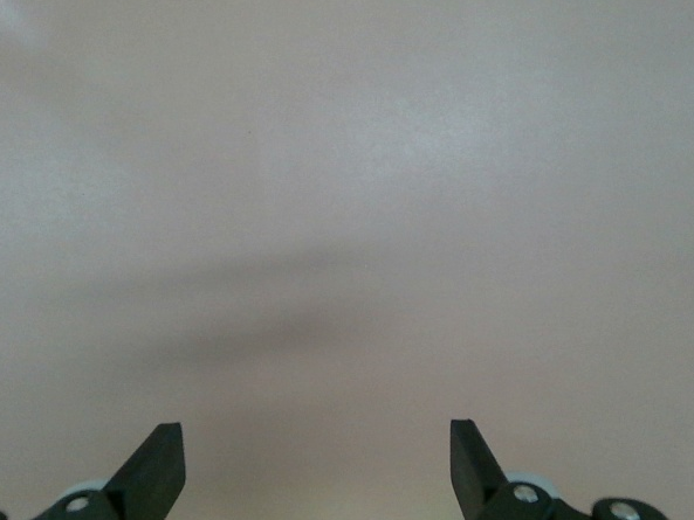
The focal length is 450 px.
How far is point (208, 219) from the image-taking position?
63.5 cm

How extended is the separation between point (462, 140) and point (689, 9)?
12.81 inches

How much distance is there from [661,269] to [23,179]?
90.3 centimetres

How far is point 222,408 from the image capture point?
0.677m

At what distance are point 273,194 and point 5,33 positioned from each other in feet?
1.364

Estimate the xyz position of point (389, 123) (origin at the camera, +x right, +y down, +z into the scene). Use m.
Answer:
(0.057, -0.184, 0.608)

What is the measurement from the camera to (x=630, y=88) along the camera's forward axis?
59.0cm

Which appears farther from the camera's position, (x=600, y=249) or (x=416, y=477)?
(x=416, y=477)

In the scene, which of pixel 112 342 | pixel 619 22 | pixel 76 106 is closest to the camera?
pixel 619 22

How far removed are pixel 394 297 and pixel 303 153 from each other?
0.777 feet

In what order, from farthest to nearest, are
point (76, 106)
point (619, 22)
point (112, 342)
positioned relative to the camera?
1. point (112, 342)
2. point (76, 106)
3. point (619, 22)

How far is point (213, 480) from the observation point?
27.36 inches

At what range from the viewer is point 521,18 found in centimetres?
58.3

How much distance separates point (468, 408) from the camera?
66.5cm

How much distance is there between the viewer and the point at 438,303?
0.643 metres

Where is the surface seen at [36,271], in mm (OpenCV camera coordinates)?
(-449, 17, 652)

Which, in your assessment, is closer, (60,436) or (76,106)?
(76,106)

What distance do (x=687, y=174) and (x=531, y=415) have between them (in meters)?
0.397

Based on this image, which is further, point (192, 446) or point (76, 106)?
point (192, 446)

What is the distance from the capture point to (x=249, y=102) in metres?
0.610

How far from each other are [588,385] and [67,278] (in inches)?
30.44

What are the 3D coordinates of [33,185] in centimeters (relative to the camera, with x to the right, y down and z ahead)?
(-44.1, -10.6, 63.4)

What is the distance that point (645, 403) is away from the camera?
0.655 meters
